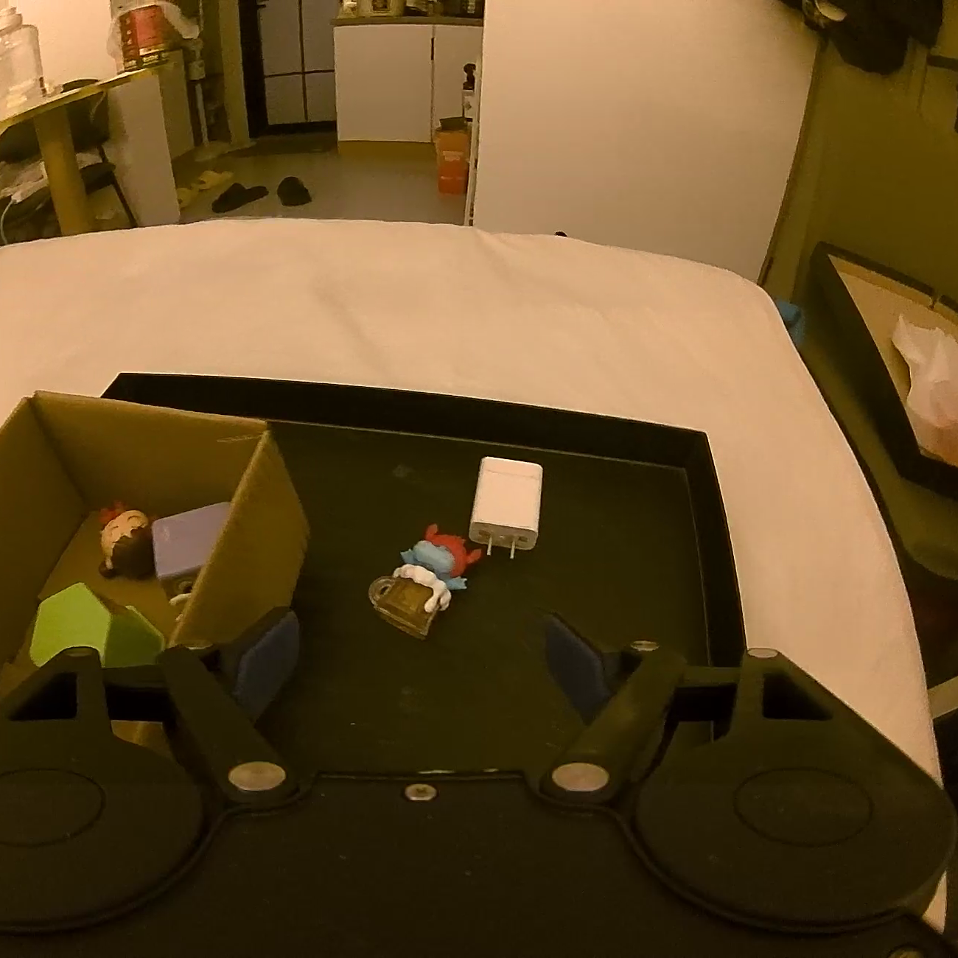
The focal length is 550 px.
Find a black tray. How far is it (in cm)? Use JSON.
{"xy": [631, 557], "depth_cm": 28.7}
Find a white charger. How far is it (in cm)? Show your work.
Location: (505, 516)
Endpoints: (474, 503), (539, 512)
Span in pixels = √((539 - 474)² + (512 - 503)²) = 66 px
Real span ≈ 3.5 cm
Depth = focal length · real span / span in pixels = 550 · 3.5 / 66 = 29.2 cm
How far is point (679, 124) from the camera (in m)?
1.093
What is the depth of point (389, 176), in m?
2.060
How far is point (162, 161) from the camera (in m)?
1.499
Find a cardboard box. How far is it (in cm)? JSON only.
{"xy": [13, 536], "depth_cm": 22.9}
